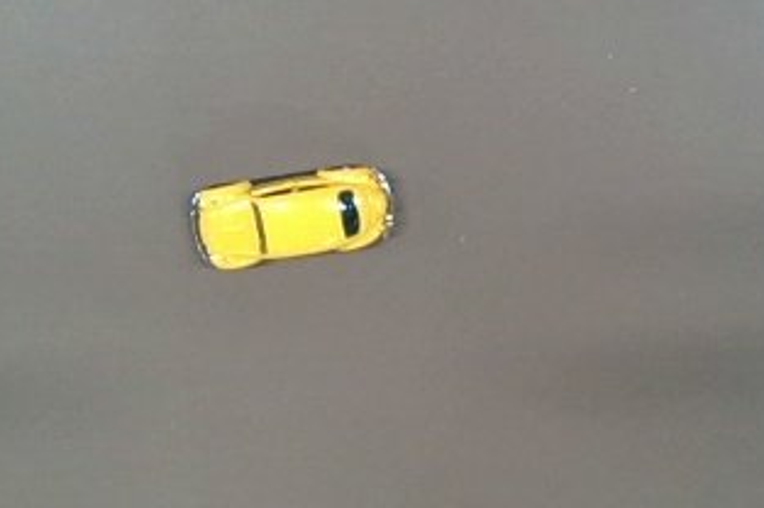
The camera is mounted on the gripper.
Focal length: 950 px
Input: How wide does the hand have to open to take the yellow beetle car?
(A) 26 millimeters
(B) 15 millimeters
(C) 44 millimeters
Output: (C)
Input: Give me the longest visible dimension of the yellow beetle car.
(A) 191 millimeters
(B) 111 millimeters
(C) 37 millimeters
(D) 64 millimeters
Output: (B)
